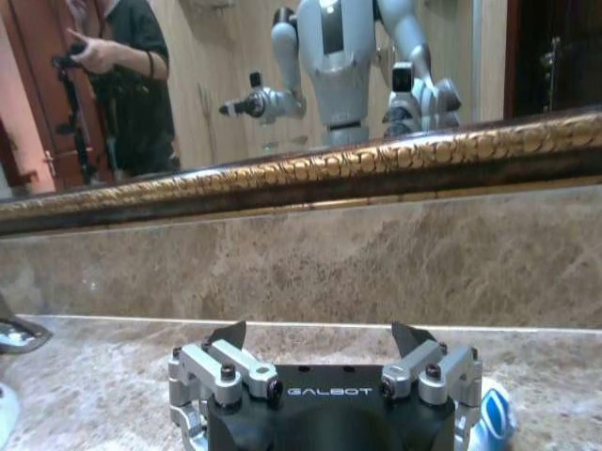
Q: Tell me: pixel <321, 294> or pixel <443, 219>, which is nearer the camera?
A: Pixel <443, 219>.
Q: Is pixel <229, 315> nearer to the camera than pixel <438, 276>, or the other way round?
A: Pixel <438, 276>.
Q: What's the as-the-crow-flies distance from pixel <438, 276> to pixel <350, 201>?
A: 12.3 cm.
Q: In this picture, how far from the camera is pixel <569, 217>?
A: 31.0 cm.
Q: whats closer to the camera pixel <350, 201> or pixel <580, 417>
A: Pixel <580, 417>.
Q: Based on this photo, what's the distance between pixel <321, 294> and pixel <229, 315>?
A: 14.9 cm.
